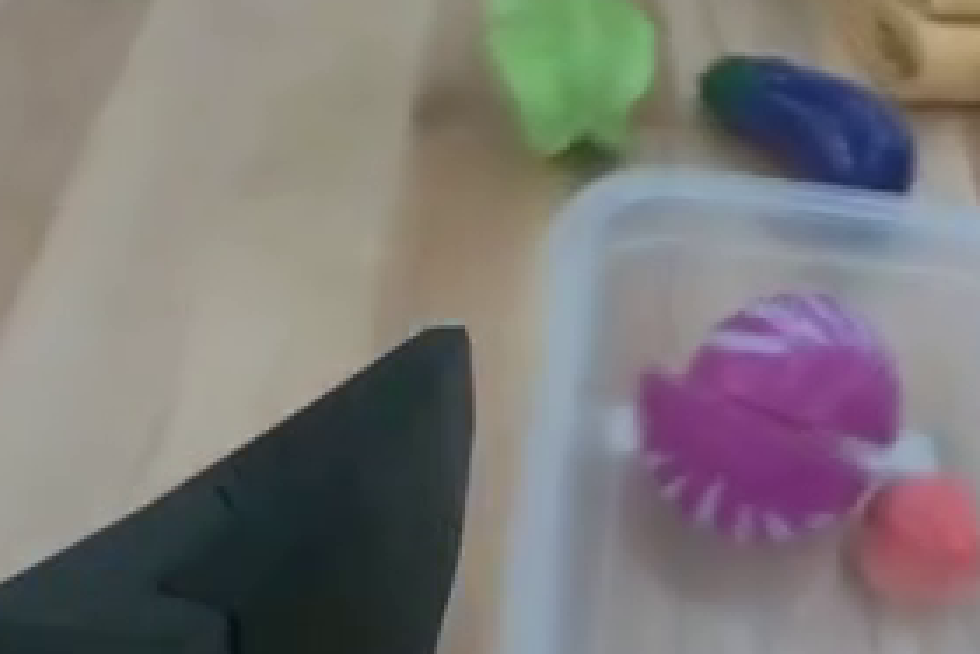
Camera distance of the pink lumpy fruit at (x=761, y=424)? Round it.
About 24 centimetres from the camera.
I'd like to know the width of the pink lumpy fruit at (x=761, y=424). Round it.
The pink lumpy fruit at (x=761, y=424): about 6 centimetres.
